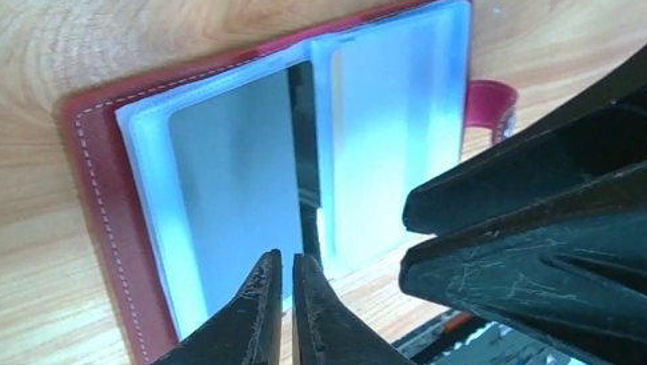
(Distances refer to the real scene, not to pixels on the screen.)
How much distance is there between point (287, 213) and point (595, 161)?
0.311 feet

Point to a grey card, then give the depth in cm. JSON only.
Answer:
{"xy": [230, 187], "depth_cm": 17.3}

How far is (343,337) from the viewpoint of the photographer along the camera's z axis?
0.300 ft

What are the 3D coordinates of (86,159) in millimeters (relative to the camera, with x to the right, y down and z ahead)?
(-62, -6, 148)

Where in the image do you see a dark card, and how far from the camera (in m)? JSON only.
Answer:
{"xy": [300, 140], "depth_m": 0.189}

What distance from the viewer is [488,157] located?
16.3 centimetres

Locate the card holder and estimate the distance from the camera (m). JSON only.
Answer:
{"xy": [96, 200], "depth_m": 0.154}

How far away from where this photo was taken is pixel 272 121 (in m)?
0.177

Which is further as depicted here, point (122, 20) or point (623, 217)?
point (122, 20)

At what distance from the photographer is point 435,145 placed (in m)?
0.236

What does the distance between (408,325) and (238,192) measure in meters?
0.158

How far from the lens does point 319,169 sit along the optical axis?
20.0cm

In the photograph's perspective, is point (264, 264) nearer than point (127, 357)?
Yes

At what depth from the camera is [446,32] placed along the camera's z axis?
0.704 ft

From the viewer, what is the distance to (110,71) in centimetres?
14.6

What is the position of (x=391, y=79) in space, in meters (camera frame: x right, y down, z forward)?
(0.024, -0.036, 0.205)

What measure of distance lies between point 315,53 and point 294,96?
0.58 inches

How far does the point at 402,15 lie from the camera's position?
0.201 metres

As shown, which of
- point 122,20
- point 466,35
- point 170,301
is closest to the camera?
point 122,20

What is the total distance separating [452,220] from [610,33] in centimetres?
20.7
